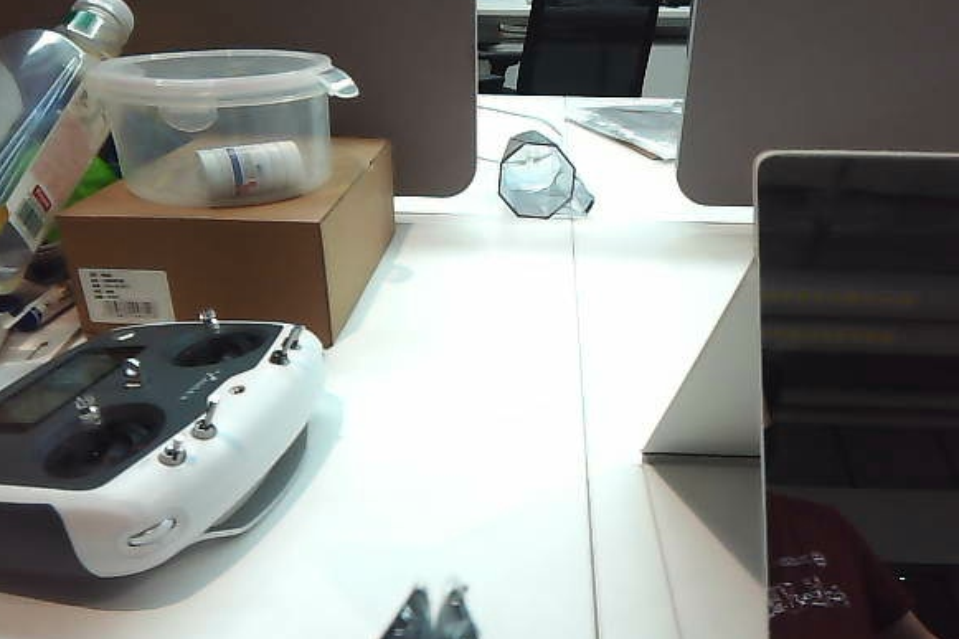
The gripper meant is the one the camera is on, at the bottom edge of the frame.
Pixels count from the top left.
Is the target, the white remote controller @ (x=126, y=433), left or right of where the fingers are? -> Left
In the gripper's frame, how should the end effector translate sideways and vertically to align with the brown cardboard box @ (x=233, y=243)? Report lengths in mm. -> 174 millimetres to the left; 114 millimetres down
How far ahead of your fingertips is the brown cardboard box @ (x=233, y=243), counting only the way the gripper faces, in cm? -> 38.4 centimetres
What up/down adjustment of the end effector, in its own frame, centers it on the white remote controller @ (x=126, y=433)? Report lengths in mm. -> 130 millimetres down
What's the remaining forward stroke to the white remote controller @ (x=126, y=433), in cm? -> 20.5 centimetres
